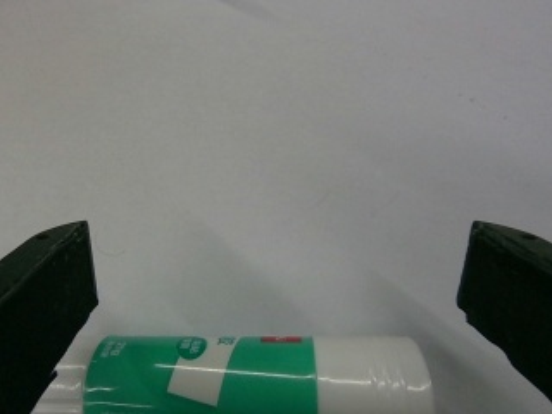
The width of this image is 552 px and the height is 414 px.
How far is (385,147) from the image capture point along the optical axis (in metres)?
0.158

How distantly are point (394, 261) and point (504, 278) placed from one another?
50 millimetres

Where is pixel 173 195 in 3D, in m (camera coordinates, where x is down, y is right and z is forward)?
(-0.005, -0.042, 0.148)

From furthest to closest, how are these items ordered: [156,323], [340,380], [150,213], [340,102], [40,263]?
[340,102]
[150,213]
[156,323]
[340,380]
[40,263]

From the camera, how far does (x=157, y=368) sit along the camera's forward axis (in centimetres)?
8.8

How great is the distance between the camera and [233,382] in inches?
3.40

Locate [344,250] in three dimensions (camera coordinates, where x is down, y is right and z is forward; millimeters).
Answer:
(15, 23, 134)

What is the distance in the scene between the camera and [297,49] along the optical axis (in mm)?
195

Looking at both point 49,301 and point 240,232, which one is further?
point 240,232

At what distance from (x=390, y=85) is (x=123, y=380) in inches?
6.35

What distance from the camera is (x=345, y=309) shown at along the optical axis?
12.3 centimetres

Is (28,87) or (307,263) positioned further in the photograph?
(28,87)

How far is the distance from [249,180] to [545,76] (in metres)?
0.141

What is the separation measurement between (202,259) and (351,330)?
0.055 m

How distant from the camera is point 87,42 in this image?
207mm

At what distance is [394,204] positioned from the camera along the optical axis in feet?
0.472

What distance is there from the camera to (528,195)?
145 mm
